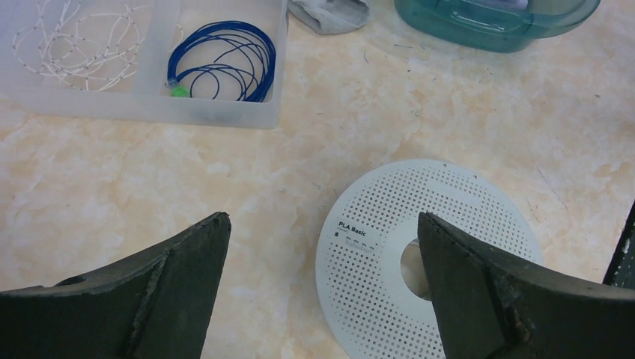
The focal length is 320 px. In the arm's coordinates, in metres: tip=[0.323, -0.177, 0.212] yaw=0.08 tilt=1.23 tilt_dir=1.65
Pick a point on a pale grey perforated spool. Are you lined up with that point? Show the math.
Pale grey perforated spool: pixel (380, 318)
Where the gripper would land if lowered straight down: (325, 257)
Offset right in the picture ≈ 0.043 m
Offset up in the picture ≈ -0.048 m
Picture right, in the arm's axes = (cos(yaw), sin(yaw)) = (cos(0.08), sin(0.08)) = (0.997, 0.080)
Picture up, in the arm's axes = (-sin(yaw), cos(yaw)) = (-0.080, 0.997)
Move = offset right · picture right + offset up · picture up = 0.043 · (0.997, 0.080) + (-0.048) · (-0.080, 0.997) = (0.047, -0.044) m
Target = tip + move = (0.323, -0.177) + (0.047, -0.044) = (0.370, -0.221) m
Distance to move = √(0.047² + (-0.044)²) = 0.064 m
Lined up (within 0.02 m)? 0.064 ≥ 0.02, so no
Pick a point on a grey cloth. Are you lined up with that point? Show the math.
Grey cloth: pixel (334, 16)
Where the gripper would land if lowered straight down: (325, 257)
Offset right in the picture ≈ 0.012 m
Offset up in the picture ≈ 0.306 m
Picture right, in the arm's axes = (cos(yaw), sin(yaw)) = (cos(0.08), sin(0.08)) = (0.997, 0.080)
Picture up, in the arm's axes = (-sin(yaw), cos(yaw)) = (-0.080, 0.997)
Move = offset right · picture right + offset up · picture up = 0.012 · (0.997, 0.080) + 0.306 · (-0.080, 0.997) = (-0.013, 0.306) m
Target = tip + move = (0.323, -0.177) + (-0.013, 0.306) = (0.310, 0.129) m
Distance to move = √((-0.013)² + 0.306²) = 0.306 m
Lined up (within 0.02 m)? 0.306 ≥ 0.02, so no
